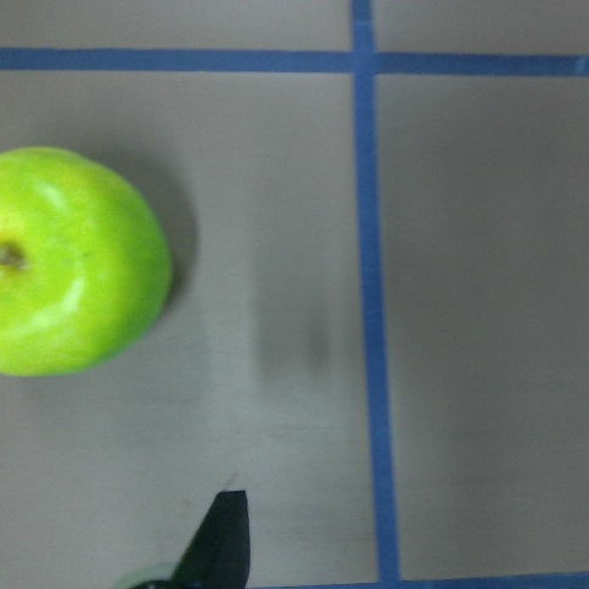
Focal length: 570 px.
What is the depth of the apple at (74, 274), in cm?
20.2
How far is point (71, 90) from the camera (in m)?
0.244
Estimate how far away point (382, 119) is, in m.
0.253
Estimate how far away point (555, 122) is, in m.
0.258
